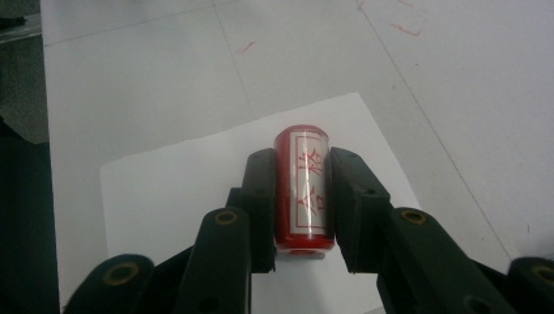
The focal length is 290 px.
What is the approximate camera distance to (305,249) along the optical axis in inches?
3.34

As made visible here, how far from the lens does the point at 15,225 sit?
0.209 metres

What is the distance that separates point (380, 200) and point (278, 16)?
153mm

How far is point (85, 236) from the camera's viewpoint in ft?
0.433

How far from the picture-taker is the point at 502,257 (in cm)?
13.3

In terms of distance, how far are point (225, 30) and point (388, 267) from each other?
6.41 inches

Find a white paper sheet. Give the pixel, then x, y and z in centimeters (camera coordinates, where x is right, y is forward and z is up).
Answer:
(177, 177), at (-5.0, 14.3, -1.0)

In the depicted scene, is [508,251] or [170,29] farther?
[170,29]

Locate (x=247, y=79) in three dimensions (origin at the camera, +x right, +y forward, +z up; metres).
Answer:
(-0.017, 0.165, 0.045)

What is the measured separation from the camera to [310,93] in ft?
0.534

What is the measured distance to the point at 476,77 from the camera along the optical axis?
0.169 meters

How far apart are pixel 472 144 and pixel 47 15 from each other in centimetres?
26.5

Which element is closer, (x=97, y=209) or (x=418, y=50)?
(x=97, y=209)

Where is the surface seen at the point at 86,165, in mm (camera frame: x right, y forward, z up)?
(-97, 144, -5)

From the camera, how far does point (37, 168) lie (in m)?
0.244

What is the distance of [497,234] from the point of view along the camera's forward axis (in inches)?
5.37

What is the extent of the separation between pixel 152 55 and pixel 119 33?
0.093 ft
